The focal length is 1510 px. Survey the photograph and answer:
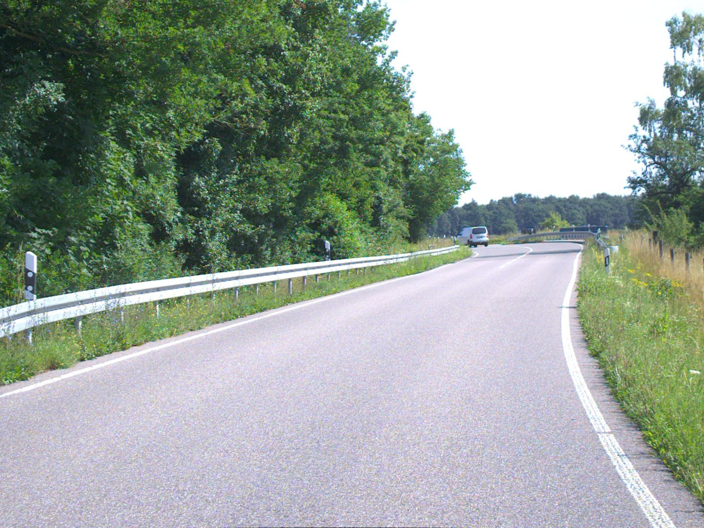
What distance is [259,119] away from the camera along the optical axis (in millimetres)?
32813

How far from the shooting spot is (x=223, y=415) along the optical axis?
12316 mm

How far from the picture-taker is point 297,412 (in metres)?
12.6

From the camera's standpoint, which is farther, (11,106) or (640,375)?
(11,106)

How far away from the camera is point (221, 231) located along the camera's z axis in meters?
35.5

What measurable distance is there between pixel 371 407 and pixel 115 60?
537 inches

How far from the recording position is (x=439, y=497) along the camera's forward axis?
8633mm

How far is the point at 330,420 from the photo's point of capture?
12.1m

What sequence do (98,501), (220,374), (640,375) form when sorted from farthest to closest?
(220,374) → (640,375) → (98,501)

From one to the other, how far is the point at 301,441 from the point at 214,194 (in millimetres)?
23520

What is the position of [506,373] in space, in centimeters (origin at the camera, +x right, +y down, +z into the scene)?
(164, 115, 1602)

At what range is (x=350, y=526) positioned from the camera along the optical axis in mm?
7869

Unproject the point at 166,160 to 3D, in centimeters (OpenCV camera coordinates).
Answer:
(-380, -211, 3094)

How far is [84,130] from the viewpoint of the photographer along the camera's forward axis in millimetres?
25223

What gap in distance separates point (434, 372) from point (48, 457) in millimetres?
6657

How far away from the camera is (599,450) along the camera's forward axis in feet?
34.7

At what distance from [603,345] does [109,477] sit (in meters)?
11.2

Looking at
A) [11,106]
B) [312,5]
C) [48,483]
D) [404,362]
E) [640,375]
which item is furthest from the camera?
[312,5]

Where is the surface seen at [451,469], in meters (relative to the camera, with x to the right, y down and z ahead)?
(0.64, 1.31, 9.74)

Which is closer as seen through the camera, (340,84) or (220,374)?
(220,374)

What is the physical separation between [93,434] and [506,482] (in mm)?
3416

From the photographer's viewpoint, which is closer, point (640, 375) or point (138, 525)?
point (138, 525)

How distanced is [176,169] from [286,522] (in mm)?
24202
